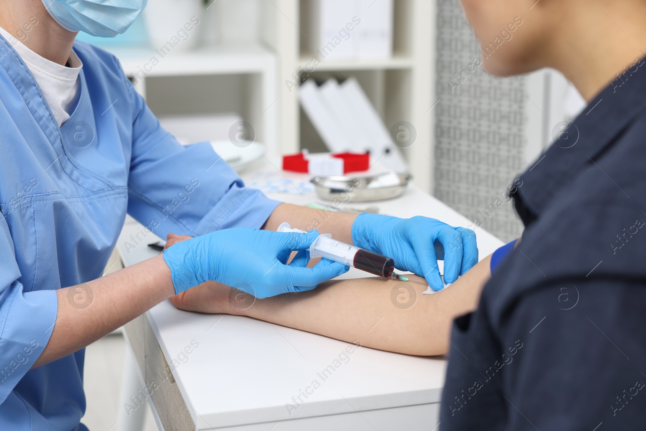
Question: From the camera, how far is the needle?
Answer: 78 cm

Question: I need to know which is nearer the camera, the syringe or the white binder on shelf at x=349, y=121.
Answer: the syringe

